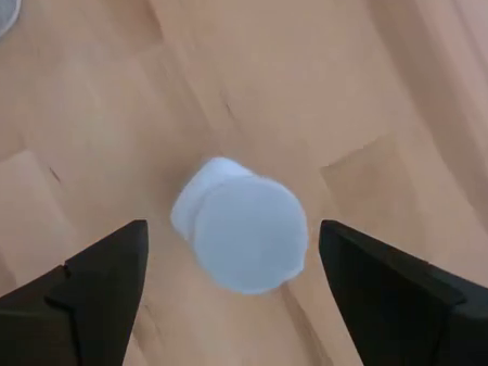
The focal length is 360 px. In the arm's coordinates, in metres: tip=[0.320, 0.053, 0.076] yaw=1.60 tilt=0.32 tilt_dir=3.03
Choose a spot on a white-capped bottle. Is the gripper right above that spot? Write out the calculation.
White-capped bottle: at (239, 234)
Going straight down, the gripper lands at: (238, 232)
Offset right in the image ≈ 0.000 m
Offset up in the image ≈ -0.001 m
Image right, in the arm's axes = (cos(yaw), sin(yaw)) = (cos(1.60), sin(1.60)) = (-0.029, 1.000)
Image up, in the arm's axes = (-sin(yaw), cos(yaw)) = (-1.000, -0.029)
Move = offset right * image right + offset up * image up = 0.000 * (-0.029, 1.000) + (-0.001) * (-1.000, -0.029) = (0.001, 0.000) m
New position = tip + move = (0.320, 0.053) + (0.001, 0.000) = (0.321, 0.053) m
Distance to move = sqrt(0.001^2 + 0.000^2) = 0.001 m
Lined up (within 0.02 m)? 0.001 < 0.02, so yes
